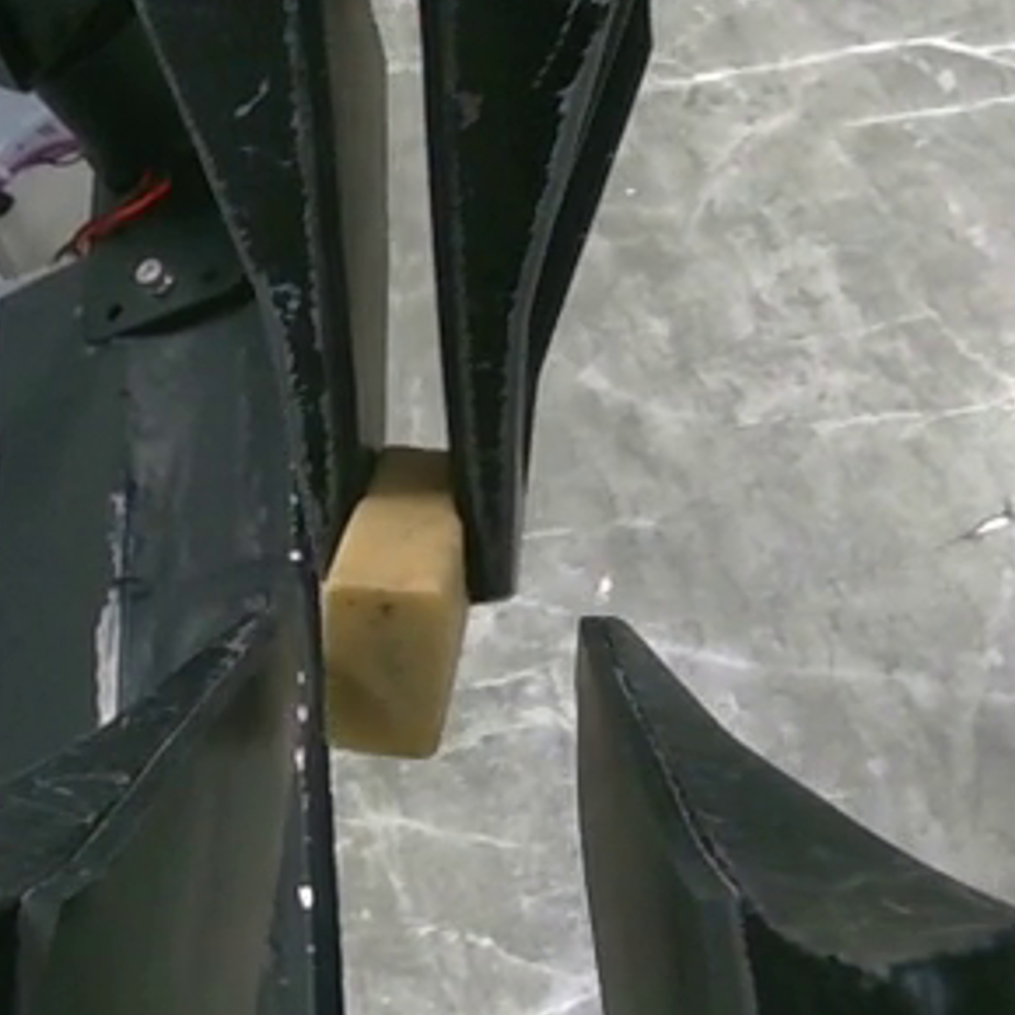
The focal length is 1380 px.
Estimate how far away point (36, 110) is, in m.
0.597
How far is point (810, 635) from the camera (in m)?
0.340
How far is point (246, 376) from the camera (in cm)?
46.0
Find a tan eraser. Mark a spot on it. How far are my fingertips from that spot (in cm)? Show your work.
Where the fingertips would meet: at (428, 644), depth ≈ 14.9 cm
Tan eraser: at (400, 565), depth ≈ 14.4 cm
Ahead = object depth − fingertip depth = 14.4 − 14.9 = -0.5 cm
Right of the fingertips ≈ -0.3 cm
Down from the fingertips ≈ -0.9 cm
Straight-line distance = √(ahead² + right² + down²) = √((-0.5)² + (-0.3)² + (-0.9)²) = 1.1 cm
